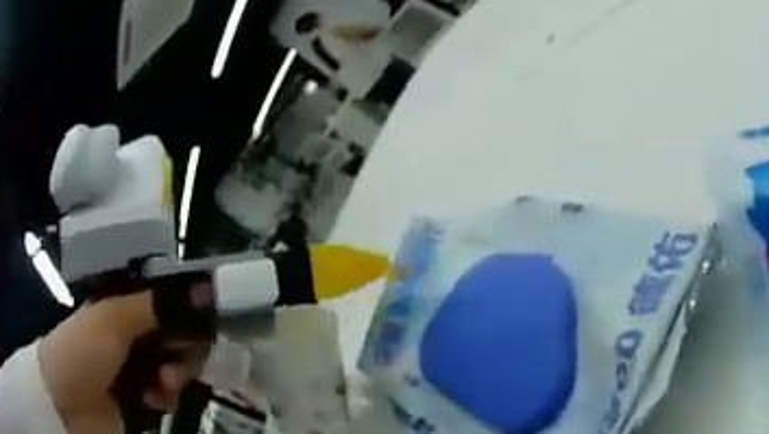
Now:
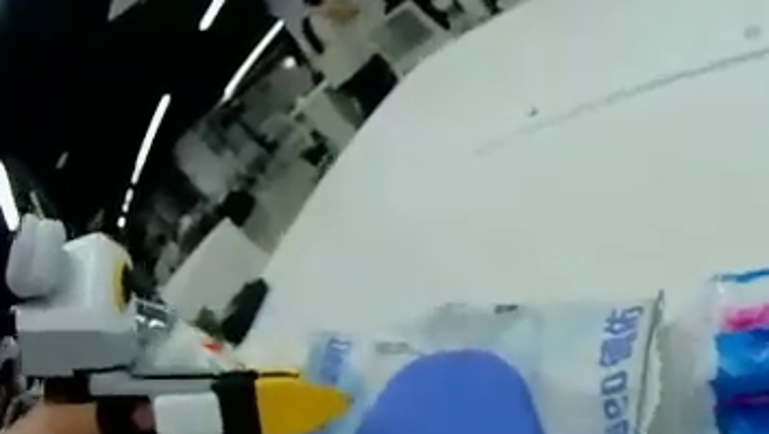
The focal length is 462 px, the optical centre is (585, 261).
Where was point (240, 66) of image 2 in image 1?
[263, 102]
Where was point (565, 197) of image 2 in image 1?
[584, 108]
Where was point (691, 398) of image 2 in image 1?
[746, 263]
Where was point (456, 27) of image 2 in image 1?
[465, 9]
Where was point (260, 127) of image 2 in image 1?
[296, 153]
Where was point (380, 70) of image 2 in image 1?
[399, 70]
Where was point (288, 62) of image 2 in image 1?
[309, 86]
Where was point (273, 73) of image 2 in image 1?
[297, 101]
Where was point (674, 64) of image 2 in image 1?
out of view
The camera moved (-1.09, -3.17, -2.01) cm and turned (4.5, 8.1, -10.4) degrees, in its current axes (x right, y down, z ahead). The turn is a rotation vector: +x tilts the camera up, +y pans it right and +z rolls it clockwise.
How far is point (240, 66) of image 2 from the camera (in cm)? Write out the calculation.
Same point in image 1: (263, 102)
Lens distortion: too large to triangulate
Depth ≈ 363.5 cm
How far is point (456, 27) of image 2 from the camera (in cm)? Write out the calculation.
Same point in image 1: (465, 9)
Lens distortion: too large to triangulate
Depth ≈ 259.9 cm
